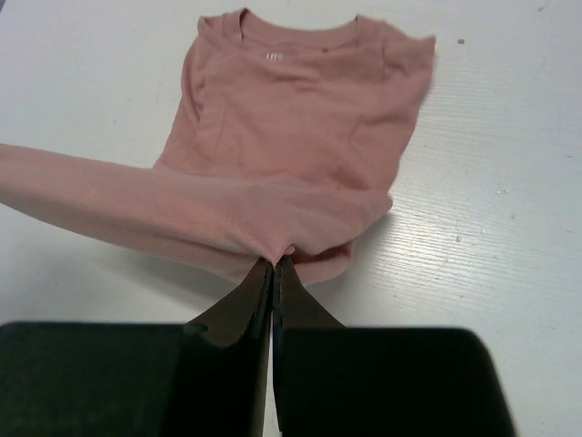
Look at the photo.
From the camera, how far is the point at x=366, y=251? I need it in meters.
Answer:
About 0.324 meters.
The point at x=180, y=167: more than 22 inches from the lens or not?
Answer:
No.
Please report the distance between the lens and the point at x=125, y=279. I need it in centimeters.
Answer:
38.8 centimeters.
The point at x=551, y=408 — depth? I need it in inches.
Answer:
Around 10.2 inches.
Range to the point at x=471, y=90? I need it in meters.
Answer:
Somewhere near 0.331 meters.
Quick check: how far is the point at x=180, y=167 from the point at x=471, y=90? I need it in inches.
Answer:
Around 12.0 inches, point to point.
